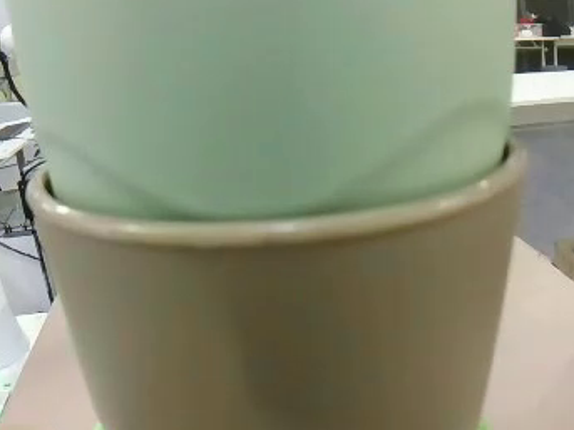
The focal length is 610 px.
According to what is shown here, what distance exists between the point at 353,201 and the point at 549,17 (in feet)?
24.265

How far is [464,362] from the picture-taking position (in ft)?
0.253

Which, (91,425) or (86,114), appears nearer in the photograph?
(86,114)

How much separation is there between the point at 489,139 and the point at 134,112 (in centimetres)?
4.1

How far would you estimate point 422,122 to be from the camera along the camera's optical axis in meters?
0.063

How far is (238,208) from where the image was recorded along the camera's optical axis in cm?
6.2

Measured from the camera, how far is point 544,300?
593 mm

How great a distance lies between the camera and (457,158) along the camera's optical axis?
2.63 inches

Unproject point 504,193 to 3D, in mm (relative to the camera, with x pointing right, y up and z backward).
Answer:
(26, 3, -70)

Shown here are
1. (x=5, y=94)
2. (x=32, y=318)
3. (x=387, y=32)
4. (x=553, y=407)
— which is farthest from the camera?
(x=5, y=94)

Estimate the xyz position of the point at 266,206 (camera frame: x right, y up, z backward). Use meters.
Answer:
(-0.002, 0.001, -0.062)

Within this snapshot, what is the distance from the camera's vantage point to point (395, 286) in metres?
0.065

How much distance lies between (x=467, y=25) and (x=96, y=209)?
47 millimetres

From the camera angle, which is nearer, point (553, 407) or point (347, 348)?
point (347, 348)

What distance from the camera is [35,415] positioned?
487 millimetres

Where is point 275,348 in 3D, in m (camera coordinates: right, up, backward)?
(-0.001, -0.015, -0.066)

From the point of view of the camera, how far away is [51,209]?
0.226 feet

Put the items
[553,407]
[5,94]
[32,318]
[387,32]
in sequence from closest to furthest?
[387,32]
[553,407]
[32,318]
[5,94]

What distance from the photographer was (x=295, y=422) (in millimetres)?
71

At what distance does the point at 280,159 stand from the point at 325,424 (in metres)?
0.034

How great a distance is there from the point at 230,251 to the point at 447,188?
1.02 inches

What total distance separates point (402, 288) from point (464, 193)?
1.3 cm

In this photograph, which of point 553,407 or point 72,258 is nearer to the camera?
point 72,258
